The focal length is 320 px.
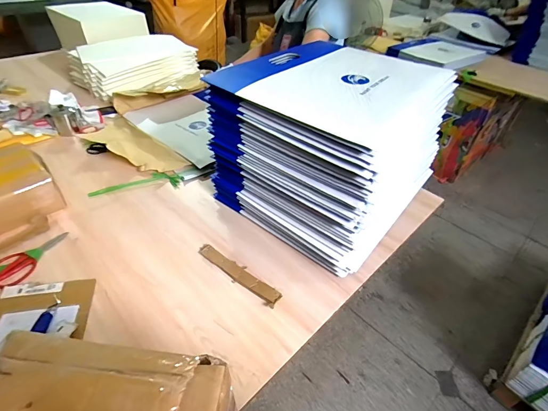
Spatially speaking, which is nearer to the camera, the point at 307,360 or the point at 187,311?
the point at 187,311

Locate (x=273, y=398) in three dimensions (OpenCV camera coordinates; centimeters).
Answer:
(-0.2, 78.3, 128.4)

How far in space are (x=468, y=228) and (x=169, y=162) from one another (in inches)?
78.41

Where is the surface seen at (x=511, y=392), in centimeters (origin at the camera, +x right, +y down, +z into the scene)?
(97.5, 76.8, 129.9)

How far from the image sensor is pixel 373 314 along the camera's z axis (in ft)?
5.263

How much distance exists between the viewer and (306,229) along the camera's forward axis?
0.802 metres

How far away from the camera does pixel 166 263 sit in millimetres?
796

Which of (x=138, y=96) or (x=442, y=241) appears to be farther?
(x=442, y=241)

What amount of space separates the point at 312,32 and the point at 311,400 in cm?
146.8

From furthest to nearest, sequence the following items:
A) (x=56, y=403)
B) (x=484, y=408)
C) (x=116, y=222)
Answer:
(x=484, y=408) → (x=116, y=222) → (x=56, y=403)

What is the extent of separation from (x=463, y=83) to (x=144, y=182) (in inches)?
73.99

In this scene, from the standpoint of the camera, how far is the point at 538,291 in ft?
5.549

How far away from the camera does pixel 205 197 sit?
0.988m

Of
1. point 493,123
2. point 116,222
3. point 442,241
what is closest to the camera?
point 116,222

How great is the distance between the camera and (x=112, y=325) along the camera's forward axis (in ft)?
2.176

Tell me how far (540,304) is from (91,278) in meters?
1.924

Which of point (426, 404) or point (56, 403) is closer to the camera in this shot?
point (56, 403)

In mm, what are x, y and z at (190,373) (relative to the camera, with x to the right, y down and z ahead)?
(-101, 205, 387)

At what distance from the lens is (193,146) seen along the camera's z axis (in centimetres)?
120.1

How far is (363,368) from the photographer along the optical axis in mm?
1406

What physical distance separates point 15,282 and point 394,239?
0.955 m

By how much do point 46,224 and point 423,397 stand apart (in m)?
1.537

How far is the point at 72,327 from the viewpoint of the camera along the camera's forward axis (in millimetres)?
635
